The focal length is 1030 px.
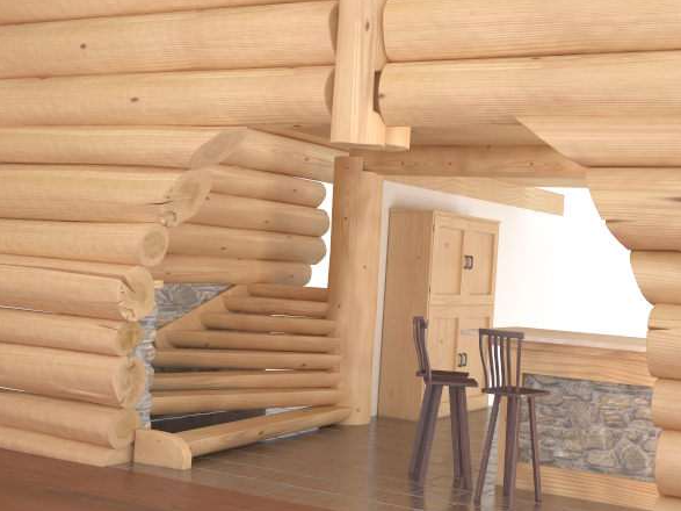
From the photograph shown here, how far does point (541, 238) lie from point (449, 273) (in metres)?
4.24

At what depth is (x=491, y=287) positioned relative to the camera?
1303 centimetres

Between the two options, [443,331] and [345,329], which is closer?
[345,329]

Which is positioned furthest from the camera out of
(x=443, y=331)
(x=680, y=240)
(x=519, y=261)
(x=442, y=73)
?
(x=519, y=261)

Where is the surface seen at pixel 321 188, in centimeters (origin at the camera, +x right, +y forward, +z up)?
(-22, 1289, 83)

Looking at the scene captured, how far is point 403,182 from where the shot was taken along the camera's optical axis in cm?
1220

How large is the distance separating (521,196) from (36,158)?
797 cm

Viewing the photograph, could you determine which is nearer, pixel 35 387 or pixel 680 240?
pixel 680 240

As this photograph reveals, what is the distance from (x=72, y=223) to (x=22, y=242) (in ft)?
1.75

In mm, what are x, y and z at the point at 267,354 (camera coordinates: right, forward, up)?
(-753, 10823, -1033)

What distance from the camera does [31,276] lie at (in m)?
8.92

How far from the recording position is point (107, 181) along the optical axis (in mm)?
8718

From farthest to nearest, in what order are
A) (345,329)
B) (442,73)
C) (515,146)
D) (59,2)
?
1. (345,329)
2. (515,146)
3. (59,2)
4. (442,73)

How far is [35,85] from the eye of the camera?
9.13 m

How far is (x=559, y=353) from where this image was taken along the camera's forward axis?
8134 millimetres

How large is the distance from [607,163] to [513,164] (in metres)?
3.86

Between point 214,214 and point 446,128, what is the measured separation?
3042 mm

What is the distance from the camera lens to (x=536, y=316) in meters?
15.9

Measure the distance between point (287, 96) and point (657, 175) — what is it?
9.31 feet

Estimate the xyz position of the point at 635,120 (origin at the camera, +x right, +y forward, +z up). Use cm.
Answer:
(182, 625, 84)

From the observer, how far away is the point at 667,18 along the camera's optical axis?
240 inches

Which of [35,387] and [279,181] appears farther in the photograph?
[279,181]

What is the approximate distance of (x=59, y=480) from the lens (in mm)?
7917
